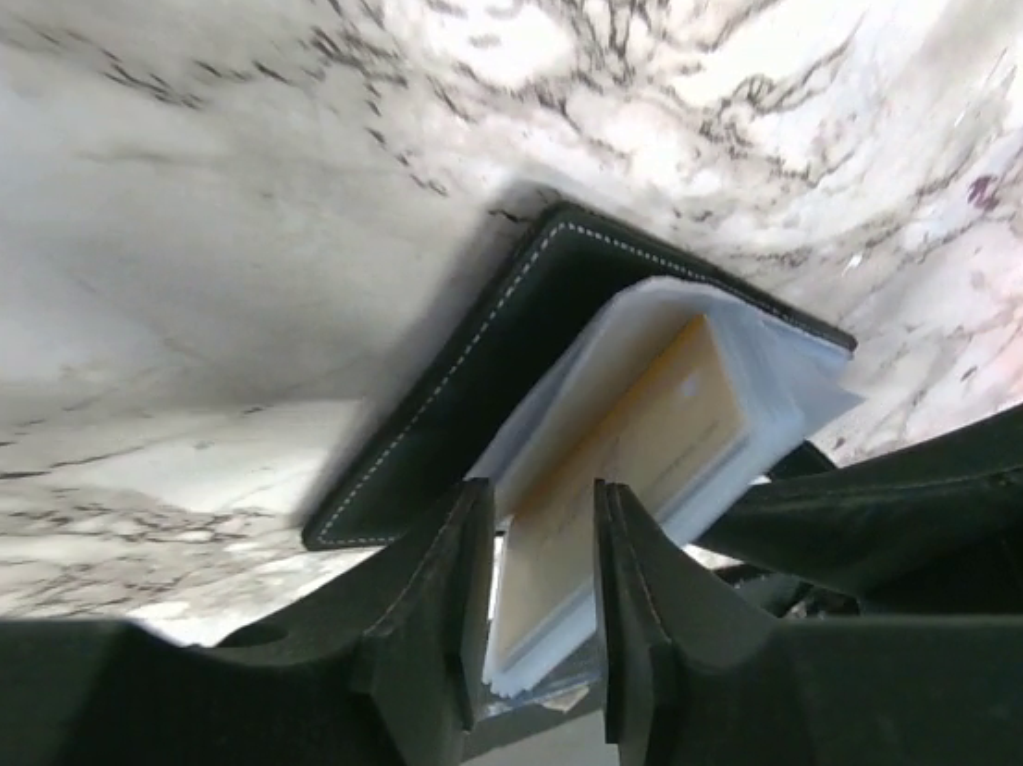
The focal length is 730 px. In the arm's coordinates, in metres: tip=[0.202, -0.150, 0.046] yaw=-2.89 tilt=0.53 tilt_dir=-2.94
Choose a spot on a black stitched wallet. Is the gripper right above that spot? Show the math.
Black stitched wallet: at (461, 361)
Going straight down, the gripper lands at: (486, 408)
Gap right in the image: about -0.004 m
Gap up in the image: about 0.017 m
Image right, in the arm's axes = (cos(yaw), sin(yaw)) = (cos(-2.89), sin(-2.89)) = (-0.969, -0.249)
Image up, in the arm's axes = (-sin(yaw), cos(yaw)) = (0.249, -0.969)
Move = gap right * image right + gap up * image up = -0.004 * (-0.969, -0.249) + 0.017 * (0.249, -0.969) = (0.008, -0.015) m
New position = tip + move = (0.202, -0.150) + (0.008, -0.015) = (0.210, -0.165) m
Length of the move = sqrt(0.008^2 + (-0.015)^2) = 0.017 m
Lined up (within 0.02 m)? 0.017 < 0.02, so yes
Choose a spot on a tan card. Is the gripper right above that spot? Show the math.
Tan card: at (629, 452)
Going straight down, the gripper lands at: (486, 408)
Gap right in the image: about 0.023 m
Gap up in the image: about -0.003 m
Image right, in the arm's axes = (cos(yaw), sin(yaw)) = (cos(-2.89), sin(-2.89)) = (-0.969, -0.249)
Image up, in the arm's axes = (-sin(yaw), cos(yaw)) = (0.249, -0.969)
Move = gap right * image right + gap up * image up = 0.023 * (-0.969, -0.249) + (-0.003) * (0.249, -0.969) = (-0.023, -0.003) m
New position = tip + move = (0.202, -0.150) + (-0.023, -0.003) = (0.179, -0.153) m
Length of the move = sqrt((-0.023)^2 + (-0.003)^2) = 0.023 m
Lined up (within 0.02 m)? 0.023 >= 0.02, so no
